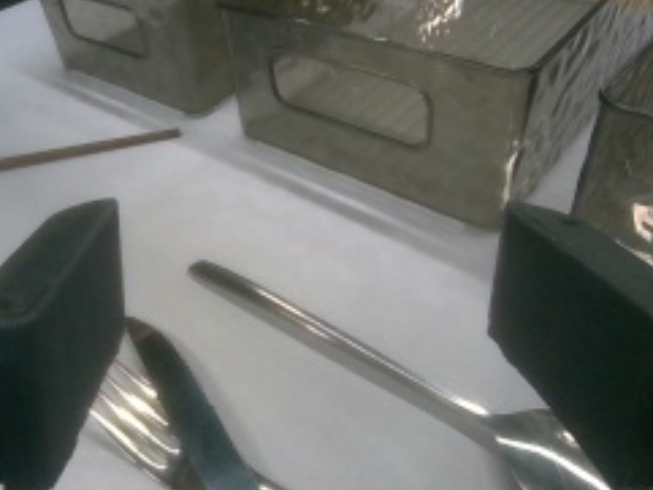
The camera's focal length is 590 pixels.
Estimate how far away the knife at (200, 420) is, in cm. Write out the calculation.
Physical span ≈ 1.4 cm
Opposite edges: (176, 435), (216, 412)
Span in the image = √((216 - 176)² + (435 - 412)²) = 46 px
Depth = focal length · physical span / span in the image = 590 · 1.4 / 46 = 18.0 cm
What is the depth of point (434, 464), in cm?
17.8
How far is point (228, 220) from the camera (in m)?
0.28
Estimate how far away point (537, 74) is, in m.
0.20
